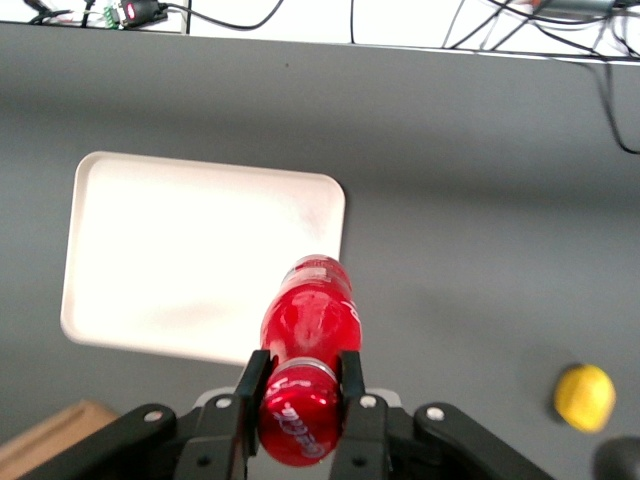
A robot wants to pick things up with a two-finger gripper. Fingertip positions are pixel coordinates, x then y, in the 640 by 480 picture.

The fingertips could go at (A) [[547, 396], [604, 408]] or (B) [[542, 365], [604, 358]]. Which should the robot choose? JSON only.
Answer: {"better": "A", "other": "slips"}

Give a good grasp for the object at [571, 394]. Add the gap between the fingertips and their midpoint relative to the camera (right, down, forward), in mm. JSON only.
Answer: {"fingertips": [[559, 420], [598, 364]], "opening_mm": 90, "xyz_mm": [337, 202, 506]}

